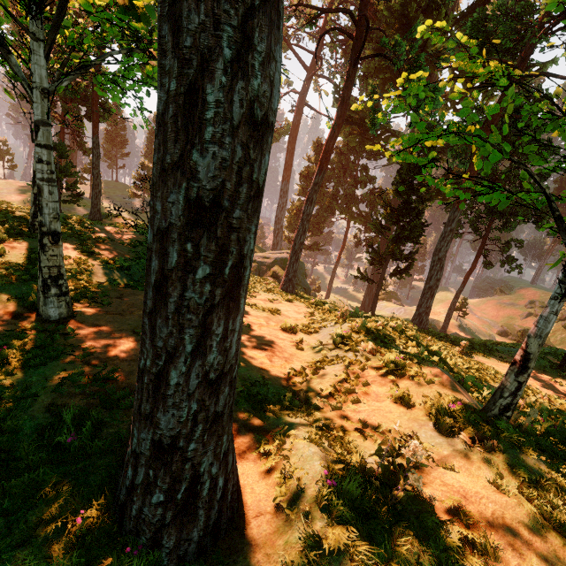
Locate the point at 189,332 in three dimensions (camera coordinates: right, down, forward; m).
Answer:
(-0.77, 0.41, 2.34)

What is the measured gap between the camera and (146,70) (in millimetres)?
6742

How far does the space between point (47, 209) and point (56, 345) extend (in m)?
3.04

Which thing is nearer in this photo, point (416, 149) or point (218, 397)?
point (218, 397)

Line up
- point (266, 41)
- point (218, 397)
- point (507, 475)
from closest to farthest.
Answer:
point (266, 41) → point (218, 397) → point (507, 475)

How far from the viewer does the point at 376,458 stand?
13.3 ft

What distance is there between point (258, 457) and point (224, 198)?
12.1 feet

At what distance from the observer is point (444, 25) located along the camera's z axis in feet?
12.5

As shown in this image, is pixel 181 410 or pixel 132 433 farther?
pixel 132 433

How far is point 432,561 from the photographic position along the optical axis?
8.95 feet

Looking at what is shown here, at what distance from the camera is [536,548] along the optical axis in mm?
3094

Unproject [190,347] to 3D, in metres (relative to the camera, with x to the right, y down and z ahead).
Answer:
(-0.78, 0.54, 2.38)

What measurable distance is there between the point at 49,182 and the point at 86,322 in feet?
11.0

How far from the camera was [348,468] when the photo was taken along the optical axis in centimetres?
340

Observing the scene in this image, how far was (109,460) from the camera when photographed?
356cm

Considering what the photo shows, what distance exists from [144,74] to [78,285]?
6432 millimetres

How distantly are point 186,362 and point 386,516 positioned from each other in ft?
8.87

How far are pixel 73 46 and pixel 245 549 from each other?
14104 mm

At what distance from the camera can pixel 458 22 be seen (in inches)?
1160

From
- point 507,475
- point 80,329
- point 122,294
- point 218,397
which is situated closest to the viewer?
point 218,397

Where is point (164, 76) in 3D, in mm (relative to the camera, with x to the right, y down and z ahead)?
(-821, -1424, 1952)

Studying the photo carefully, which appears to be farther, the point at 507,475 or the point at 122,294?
the point at 122,294

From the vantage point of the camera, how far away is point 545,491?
12.0 feet
